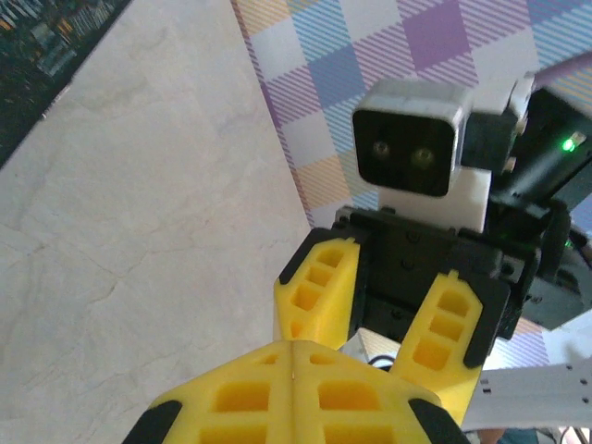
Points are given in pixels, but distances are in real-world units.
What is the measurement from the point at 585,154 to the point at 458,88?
10.9 centimetres

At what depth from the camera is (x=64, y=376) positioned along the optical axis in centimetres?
20.6

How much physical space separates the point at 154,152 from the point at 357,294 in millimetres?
240

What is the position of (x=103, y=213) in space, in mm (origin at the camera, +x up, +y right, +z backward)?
(7, -135, -261)

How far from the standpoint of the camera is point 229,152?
465 mm

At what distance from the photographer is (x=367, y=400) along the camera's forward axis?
7.0cm

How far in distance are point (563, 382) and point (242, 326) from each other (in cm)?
34.2

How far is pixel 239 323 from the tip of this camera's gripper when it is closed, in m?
0.302

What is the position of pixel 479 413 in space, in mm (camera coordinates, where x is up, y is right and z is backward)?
(-204, 203, -387)

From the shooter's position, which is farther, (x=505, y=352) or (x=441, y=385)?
(x=505, y=352)

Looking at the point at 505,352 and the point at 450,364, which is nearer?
the point at 450,364

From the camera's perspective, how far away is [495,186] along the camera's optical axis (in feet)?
0.686

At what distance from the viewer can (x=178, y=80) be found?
39.9 cm

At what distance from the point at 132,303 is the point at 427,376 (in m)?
0.217

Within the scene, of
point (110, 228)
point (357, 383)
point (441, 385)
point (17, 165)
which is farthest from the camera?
point (110, 228)

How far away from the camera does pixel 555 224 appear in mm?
214

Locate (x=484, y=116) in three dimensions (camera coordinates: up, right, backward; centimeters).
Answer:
(3.9, 7.1, -13.2)

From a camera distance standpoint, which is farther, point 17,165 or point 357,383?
point 17,165

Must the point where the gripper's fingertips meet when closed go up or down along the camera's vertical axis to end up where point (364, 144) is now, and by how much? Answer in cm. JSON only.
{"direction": "up", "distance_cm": 6.8}

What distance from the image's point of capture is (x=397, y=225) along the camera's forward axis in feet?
0.563

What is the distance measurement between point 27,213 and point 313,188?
0.561m

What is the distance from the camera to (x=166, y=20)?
16.12 inches

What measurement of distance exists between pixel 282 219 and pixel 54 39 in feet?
1.395

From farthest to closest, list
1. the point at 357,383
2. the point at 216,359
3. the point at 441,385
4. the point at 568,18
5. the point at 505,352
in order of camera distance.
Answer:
1. the point at 505,352
2. the point at 568,18
3. the point at 216,359
4. the point at 441,385
5. the point at 357,383

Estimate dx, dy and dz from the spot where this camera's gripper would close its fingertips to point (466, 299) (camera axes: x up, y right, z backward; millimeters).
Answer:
(7, 65, -43)

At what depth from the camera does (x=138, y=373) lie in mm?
252

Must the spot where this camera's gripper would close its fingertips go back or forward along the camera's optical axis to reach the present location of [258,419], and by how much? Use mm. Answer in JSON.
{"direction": "back", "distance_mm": 35}
